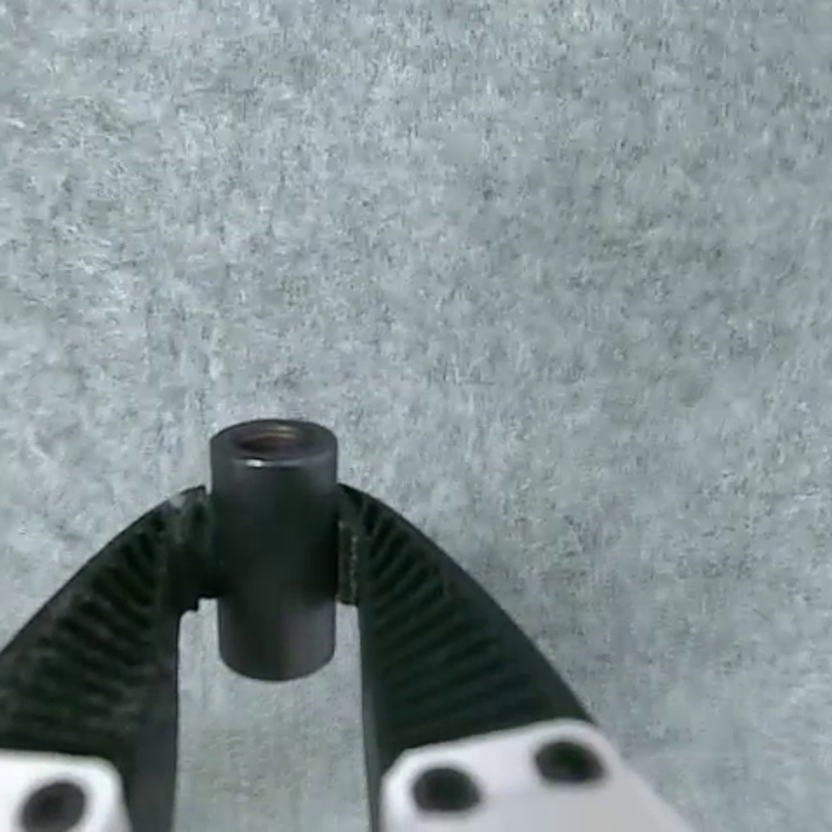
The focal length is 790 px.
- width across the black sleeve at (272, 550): 2 cm
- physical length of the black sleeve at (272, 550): 4 cm
